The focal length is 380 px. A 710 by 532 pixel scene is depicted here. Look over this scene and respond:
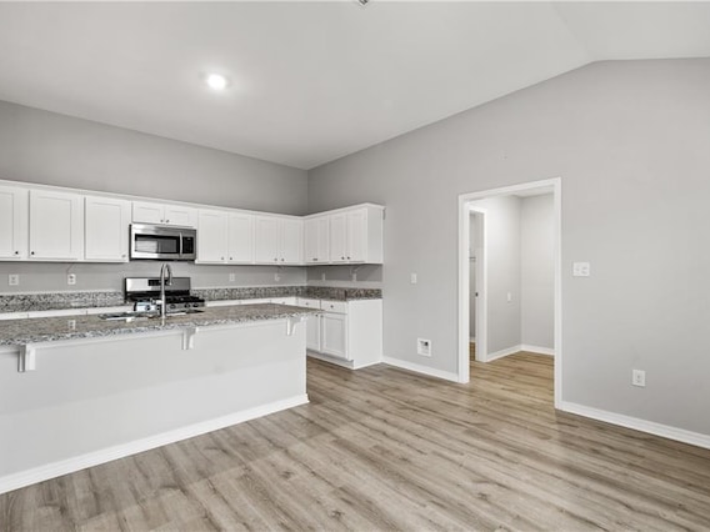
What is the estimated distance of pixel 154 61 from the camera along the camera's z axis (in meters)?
3.19

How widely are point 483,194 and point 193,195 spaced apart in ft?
12.7

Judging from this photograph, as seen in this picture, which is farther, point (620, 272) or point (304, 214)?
point (304, 214)

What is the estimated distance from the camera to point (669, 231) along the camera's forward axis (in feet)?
9.65

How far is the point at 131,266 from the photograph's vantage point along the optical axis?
4709 millimetres

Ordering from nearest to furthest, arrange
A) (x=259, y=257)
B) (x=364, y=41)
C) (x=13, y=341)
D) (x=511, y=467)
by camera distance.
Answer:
1. (x=13, y=341)
2. (x=511, y=467)
3. (x=364, y=41)
4. (x=259, y=257)

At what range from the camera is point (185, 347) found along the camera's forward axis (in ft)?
9.44

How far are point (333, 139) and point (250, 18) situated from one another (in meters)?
2.55

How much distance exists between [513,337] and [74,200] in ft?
20.1

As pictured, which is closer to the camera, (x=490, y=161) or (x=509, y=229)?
(x=490, y=161)

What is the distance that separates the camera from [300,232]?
6.17m

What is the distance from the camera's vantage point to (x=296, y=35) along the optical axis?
2884mm

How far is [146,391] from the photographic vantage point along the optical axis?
2702 millimetres

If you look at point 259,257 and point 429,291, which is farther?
point 259,257

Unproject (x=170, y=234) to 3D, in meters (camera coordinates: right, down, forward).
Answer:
(-2.32, -0.40, 4.72)

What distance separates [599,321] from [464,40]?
2558mm

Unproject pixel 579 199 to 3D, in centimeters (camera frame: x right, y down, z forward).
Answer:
(198, -59, 341)

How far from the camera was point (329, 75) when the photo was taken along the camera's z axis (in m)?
3.49

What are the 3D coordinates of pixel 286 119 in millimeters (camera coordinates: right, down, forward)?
(-812, -1741, 4492)

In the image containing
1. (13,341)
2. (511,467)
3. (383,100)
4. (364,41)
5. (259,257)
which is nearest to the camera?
(13,341)

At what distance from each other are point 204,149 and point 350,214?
92.2 inches

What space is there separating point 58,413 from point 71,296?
2.44 m

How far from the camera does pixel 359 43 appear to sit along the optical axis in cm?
299
